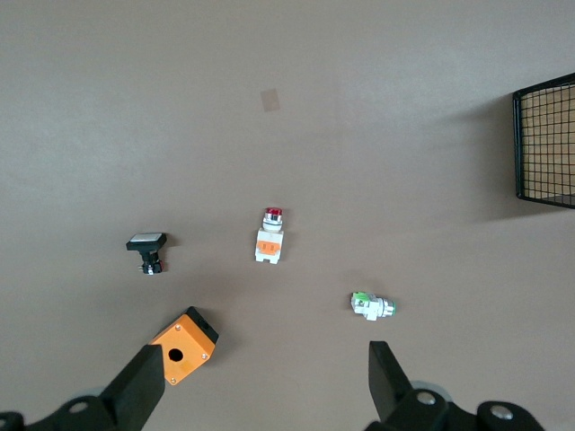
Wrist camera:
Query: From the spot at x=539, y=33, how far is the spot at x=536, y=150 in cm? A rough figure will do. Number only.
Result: 16
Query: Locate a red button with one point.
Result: x=270, y=238
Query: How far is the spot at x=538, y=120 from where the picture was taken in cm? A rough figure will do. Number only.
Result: 49
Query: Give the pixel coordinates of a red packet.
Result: Not in frame.
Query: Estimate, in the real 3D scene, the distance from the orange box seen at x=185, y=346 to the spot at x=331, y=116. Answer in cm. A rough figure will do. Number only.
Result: 40
